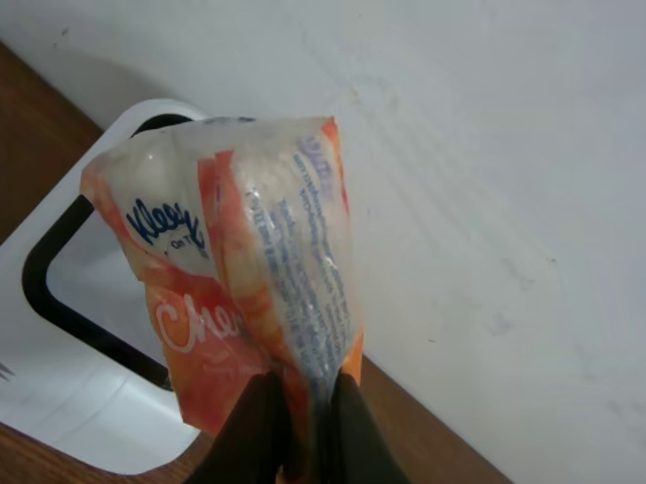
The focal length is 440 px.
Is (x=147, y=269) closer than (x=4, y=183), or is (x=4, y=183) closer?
(x=147, y=269)

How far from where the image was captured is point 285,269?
3.06 inches

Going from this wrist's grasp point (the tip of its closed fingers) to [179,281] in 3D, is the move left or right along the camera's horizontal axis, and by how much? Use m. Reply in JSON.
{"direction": "left", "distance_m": 0.025}

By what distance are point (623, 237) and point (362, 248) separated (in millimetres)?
120

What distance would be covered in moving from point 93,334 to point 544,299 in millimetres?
211

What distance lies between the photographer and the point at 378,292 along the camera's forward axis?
0.269 m

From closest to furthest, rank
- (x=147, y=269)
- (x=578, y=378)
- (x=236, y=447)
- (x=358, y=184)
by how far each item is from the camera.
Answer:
(x=236, y=447), (x=147, y=269), (x=358, y=184), (x=578, y=378)

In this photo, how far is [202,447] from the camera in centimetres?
21.1

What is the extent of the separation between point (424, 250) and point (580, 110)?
96mm

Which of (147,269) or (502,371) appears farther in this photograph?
(502,371)

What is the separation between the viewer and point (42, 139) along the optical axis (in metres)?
0.215

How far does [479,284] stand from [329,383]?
178 mm

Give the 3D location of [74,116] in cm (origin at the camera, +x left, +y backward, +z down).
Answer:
(13.7, -23.1, -7.0)

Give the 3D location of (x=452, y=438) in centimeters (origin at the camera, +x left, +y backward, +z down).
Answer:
(-10.0, -34.2, 15.2)

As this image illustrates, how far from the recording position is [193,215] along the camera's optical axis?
0.083m

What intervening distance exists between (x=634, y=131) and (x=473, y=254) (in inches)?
3.39

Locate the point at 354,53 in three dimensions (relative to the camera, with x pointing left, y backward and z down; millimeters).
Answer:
(-13, -176, -76)

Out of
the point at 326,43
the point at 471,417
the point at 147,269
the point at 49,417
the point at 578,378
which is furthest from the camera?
the point at 471,417

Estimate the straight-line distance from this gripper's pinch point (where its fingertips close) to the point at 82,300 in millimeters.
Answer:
85

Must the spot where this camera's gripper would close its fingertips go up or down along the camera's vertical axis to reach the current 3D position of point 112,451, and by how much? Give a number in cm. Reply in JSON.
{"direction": "down", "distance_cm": 4.4}

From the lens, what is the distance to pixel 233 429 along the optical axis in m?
0.068

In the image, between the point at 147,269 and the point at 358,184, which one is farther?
the point at 358,184

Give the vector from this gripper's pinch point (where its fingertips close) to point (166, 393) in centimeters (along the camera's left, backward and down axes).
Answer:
(4.8, -5.2, 1.8)

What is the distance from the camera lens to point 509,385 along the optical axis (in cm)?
29.0

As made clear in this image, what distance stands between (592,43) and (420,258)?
12.3 cm

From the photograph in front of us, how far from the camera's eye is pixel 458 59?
16.7 centimetres

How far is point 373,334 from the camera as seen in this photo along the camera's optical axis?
300mm
